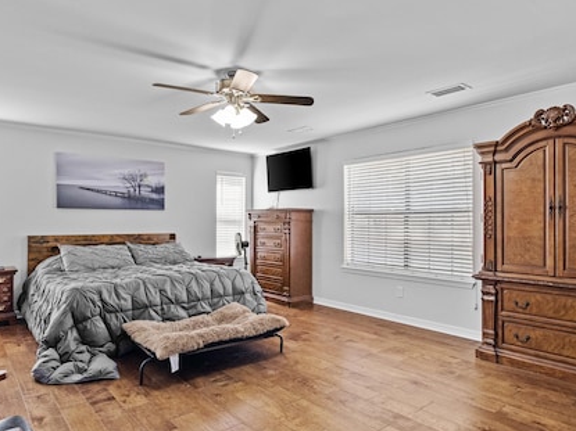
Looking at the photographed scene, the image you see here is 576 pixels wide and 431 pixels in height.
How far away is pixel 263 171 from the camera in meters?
7.56

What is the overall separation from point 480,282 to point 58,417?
149 inches

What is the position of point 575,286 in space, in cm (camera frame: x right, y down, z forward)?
(223, 55, 325)

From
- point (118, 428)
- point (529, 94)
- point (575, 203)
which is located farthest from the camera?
point (529, 94)

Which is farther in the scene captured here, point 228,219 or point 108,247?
point 228,219

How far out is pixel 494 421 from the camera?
2574mm

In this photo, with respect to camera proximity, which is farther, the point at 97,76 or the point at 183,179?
the point at 183,179

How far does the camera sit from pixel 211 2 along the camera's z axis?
97.2 inches

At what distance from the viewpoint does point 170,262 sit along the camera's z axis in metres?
5.78

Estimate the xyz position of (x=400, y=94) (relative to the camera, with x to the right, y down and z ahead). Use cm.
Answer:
(109, -116, 418)

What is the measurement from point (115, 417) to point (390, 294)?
3647mm

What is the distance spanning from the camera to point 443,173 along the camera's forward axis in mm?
4864

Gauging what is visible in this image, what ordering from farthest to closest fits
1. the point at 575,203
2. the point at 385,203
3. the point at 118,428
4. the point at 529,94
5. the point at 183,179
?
the point at 183,179, the point at 385,203, the point at 529,94, the point at 575,203, the point at 118,428

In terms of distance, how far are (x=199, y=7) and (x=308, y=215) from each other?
4.18 metres

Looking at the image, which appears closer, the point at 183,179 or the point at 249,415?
the point at 249,415

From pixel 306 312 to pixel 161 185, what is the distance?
2.96 metres

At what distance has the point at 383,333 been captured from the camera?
4682 millimetres

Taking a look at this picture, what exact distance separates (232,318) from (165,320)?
0.64 metres

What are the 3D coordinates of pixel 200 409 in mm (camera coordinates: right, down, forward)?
(-586, 1304, 2767)

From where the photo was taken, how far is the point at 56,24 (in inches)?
108

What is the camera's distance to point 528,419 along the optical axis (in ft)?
8.57

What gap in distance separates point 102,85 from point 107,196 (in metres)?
2.56

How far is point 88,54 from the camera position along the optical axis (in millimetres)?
3209
